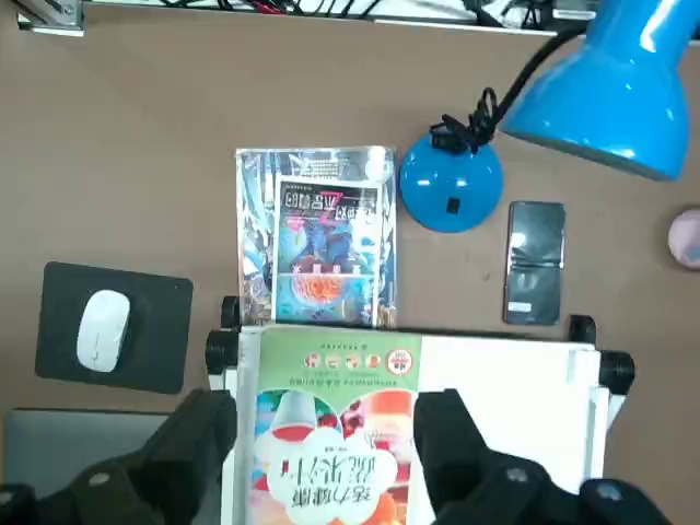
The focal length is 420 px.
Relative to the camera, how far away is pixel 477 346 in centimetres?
46.9

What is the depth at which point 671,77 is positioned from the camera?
0.23 metres

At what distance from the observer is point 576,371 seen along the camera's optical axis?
45.7 cm

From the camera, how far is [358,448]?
1.458ft

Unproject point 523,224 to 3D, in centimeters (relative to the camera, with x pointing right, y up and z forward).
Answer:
(23.1, 5.7, 57.3)

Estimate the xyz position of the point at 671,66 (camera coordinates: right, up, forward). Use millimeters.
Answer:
(178, 112, 235)

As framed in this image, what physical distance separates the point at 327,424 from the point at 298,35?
0.50 m

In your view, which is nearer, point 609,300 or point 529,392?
point 529,392

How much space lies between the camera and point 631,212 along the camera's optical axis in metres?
0.57

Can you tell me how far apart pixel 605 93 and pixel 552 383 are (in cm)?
33.8

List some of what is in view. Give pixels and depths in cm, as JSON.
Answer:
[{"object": "blue-toned magazine", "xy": [315, 235], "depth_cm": 54.9}, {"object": "black phone", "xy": [536, 263], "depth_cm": 57.4}]

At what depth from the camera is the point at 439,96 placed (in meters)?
0.57

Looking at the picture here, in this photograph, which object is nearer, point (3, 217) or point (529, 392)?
point (529, 392)

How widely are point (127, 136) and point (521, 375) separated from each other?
0.59 metres

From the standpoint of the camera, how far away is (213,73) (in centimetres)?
57.0

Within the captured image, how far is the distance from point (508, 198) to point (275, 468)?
44.3cm

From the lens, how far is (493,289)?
1.907ft
